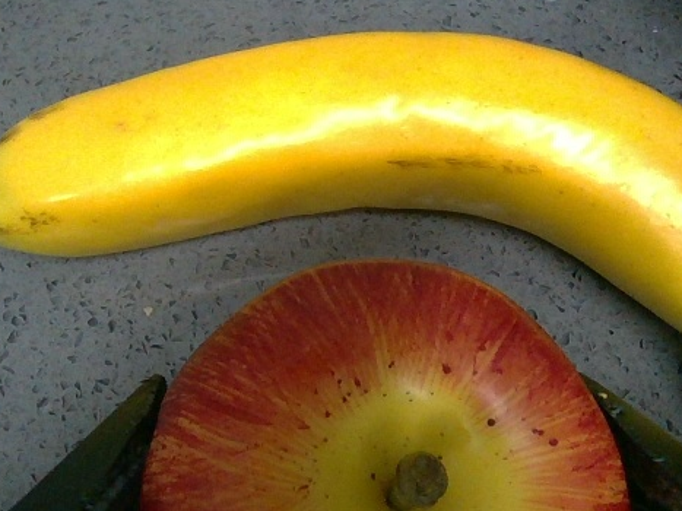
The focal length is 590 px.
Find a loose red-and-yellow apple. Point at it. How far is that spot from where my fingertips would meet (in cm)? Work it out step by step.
Where the fingertips would meet: pixel (355, 385), depth: about 10.2 cm
Loose red-and-yellow apple: pixel (387, 444), depth: about 6.9 cm
Forward = object depth - fingertip depth = 6.9 - 10.2 = -3.3 cm
Right of the fingertips: about 0.1 cm
Down from the fingertips: about 0.0 cm
Total distance = sqrt(forward^2 + right^2 + down^2) = sqrt((-3.3)^2 + 0.1^2 + 0.0^2) = 3.3 cm
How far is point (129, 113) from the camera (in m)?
0.13
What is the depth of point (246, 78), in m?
0.13
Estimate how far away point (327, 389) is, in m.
0.07
